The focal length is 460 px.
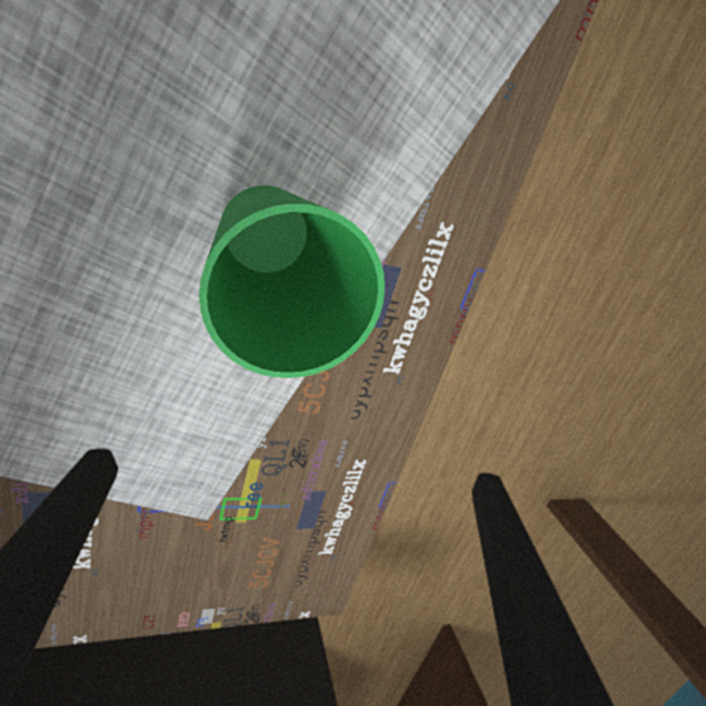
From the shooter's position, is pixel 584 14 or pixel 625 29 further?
pixel 625 29

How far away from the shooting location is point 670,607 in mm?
1617

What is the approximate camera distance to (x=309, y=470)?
0.388 metres

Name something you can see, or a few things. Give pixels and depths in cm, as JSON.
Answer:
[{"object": "cup", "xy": [289, 285], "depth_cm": 27.3}]

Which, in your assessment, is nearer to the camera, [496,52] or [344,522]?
[496,52]

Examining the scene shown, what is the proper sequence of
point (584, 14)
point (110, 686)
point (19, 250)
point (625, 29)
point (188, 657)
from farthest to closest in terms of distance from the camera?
1. point (625, 29)
2. point (188, 657)
3. point (110, 686)
4. point (584, 14)
5. point (19, 250)

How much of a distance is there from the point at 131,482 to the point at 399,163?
0.296m

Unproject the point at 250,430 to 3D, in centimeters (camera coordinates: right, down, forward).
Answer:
(-7.9, 5.9, 35.0)

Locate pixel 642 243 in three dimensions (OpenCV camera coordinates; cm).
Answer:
(91.1, -34.3, 143.5)

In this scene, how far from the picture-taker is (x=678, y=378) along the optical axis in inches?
72.15

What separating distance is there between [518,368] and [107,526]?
1.416 meters

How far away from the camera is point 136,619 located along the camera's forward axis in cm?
41.9

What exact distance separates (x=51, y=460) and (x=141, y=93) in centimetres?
24.4

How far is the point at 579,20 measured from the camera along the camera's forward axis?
0.271 meters

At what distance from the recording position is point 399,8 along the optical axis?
0.794 ft

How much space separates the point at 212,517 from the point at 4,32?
13.24 inches

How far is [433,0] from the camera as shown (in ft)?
0.803

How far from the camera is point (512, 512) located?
0.113m
